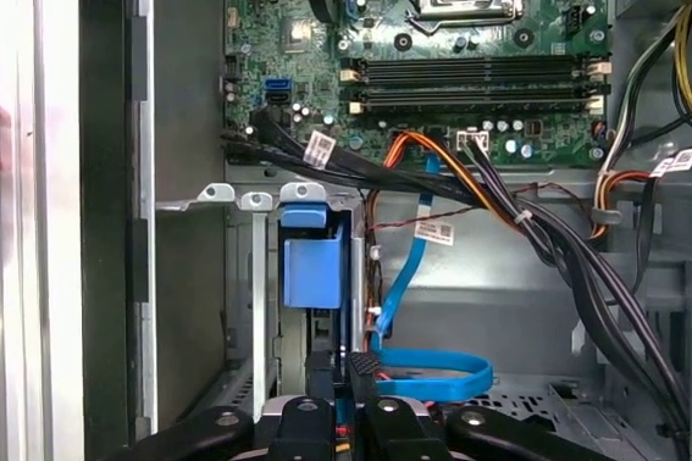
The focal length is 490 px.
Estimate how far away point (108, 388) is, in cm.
18.0
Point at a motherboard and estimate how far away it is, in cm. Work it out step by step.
Location: (439, 14)
Edges: (226, 28), (608, 28)
Span in the image = 608 - 226 = 382 px
True span ≈ 24.6 cm
Distance = focal length × true span / span in the image = 490 × 24.6 / 382 = 31.6 cm
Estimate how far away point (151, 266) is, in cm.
18.4
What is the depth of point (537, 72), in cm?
29.6
